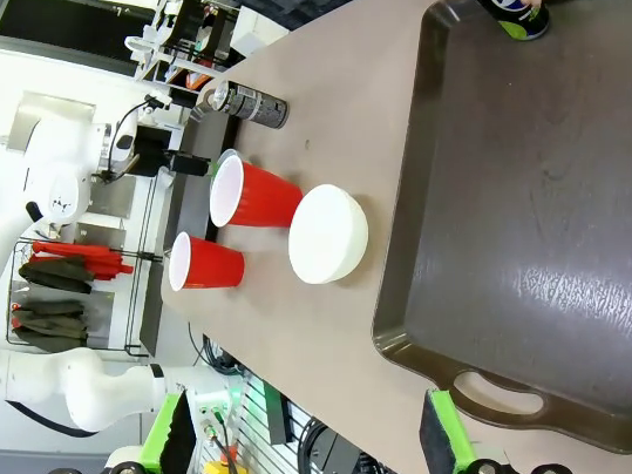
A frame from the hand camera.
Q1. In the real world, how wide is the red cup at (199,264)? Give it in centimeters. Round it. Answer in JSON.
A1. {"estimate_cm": 8}

